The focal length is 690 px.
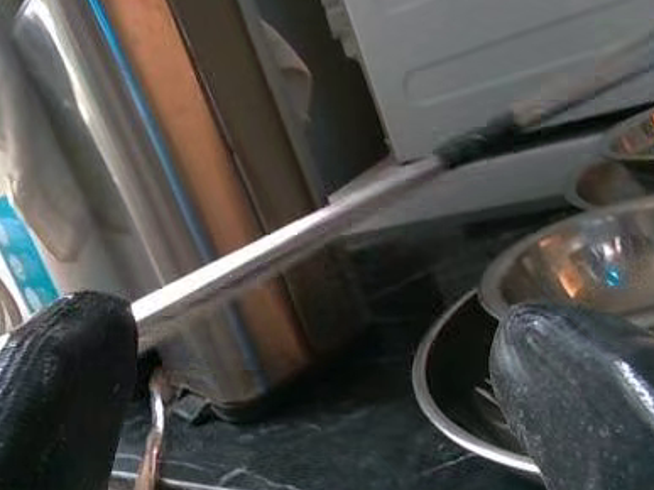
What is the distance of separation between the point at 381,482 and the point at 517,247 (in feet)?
0.403

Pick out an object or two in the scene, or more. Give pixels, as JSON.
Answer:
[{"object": "utensil", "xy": [288, 232]}]

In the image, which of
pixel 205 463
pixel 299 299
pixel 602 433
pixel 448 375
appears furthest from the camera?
pixel 299 299

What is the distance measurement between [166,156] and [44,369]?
0.915 ft

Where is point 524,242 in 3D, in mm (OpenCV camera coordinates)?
(89, -1, 315)

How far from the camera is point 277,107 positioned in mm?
375

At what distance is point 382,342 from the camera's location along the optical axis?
1.296ft

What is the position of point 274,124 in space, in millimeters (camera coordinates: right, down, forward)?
(-29, -66, 372)

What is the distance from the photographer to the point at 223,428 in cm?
35.8

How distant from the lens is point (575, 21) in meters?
0.543

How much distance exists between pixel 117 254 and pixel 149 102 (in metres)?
0.107

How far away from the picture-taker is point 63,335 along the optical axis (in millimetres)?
76

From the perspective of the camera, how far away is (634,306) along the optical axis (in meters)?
0.289

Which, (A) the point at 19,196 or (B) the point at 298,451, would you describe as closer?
(B) the point at 298,451

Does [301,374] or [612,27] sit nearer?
[301,374]

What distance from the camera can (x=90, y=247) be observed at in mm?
403

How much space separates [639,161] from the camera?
38.0 centimetres

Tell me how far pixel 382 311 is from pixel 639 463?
37.3 cm
